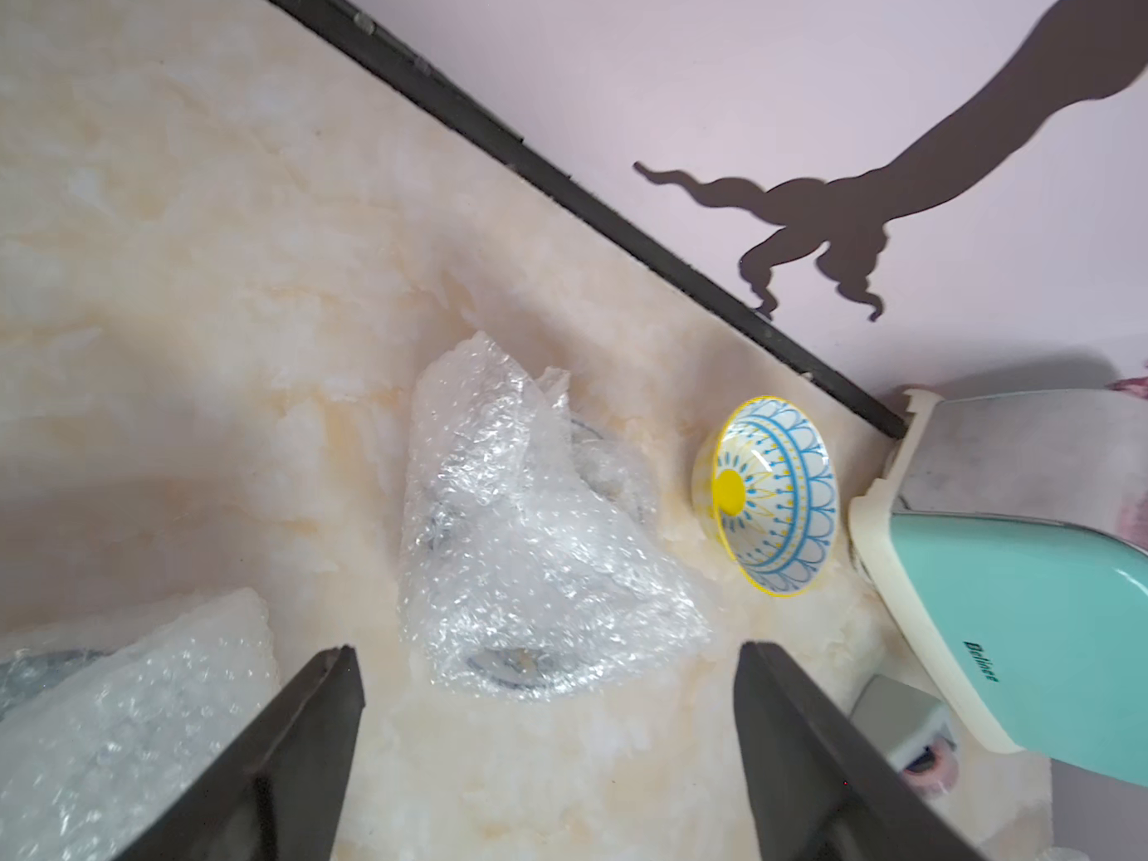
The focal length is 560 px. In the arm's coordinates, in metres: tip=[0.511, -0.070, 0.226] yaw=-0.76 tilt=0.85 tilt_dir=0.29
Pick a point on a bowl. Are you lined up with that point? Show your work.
Bowl: at (761, 471)
Spot straight below the gripper: (327, 578)
Gap right in the image ≈ 0.300 m
Gap up in the image ≈ 0.057 m
Image right, in the arm's axes = (cos(yaw), sin(yaw)) = (cos(-0.76), sin(-0.76)) = (0.725, -0.689)
Image up, in the arm's axes = (-sin(yaw), cos(yaw)) = (0.689, 0.725)
Move = gap right * image right + gap up * image up = 0.300 * (0.725, -0.689) + 0.057 * (0.689, 0.725) = (0.257, -0.165) m
New position = tip + move = (0.511, -0.070) + (0.257, -0.165) = (0.768, -0.235) m
Length of the move = sqrt(0.257^2 + (-0.165)^2) = 0.305 m
Lined up (within 0.02 m)? 0.305 >= 0.02, so no
